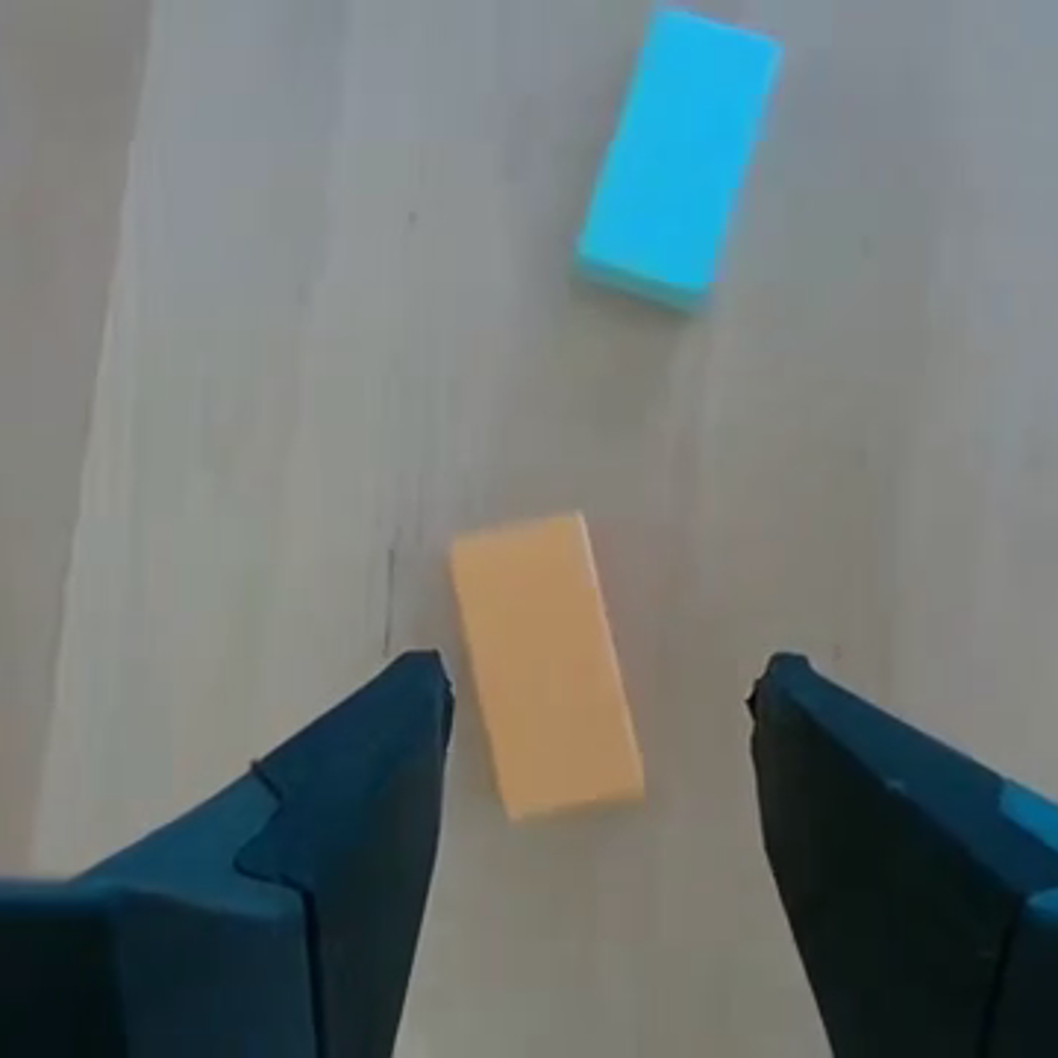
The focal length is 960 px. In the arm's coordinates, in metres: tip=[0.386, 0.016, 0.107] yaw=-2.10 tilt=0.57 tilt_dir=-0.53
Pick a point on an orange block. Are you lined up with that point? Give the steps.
Orange block: pixel (542, 668)
Where the gripper would land: (562, 727)
Offset right in the picture ~ -0.005 m
Offset up in the picture ~ 0.012 m
Picture right, in the arm's axes = (cos(yaw), sin(yaw)) = (cos(-2.10), sin(-2.10)) = (-0.505, -0.863)
Picture up, in the arm's axes = (-sin(yaw), cos(yaw)) = (0.863, -0.505)
Move = offset right * picture right + offset up * picture up = -0.005 * (-0.505, -0.863) + 0.012 * (0.863, -0.505) = (0.013, -0.002) m
Target = tip + move = (0.386, 0.016) + (0.013, -0.002) = (0.399, 0.014) m
Length of the move = sqrt(0.013**2 + (-0.002)**2) = 0.013 m
Lined up (within 0.02 m)? 0.013 < 0.02, so yes
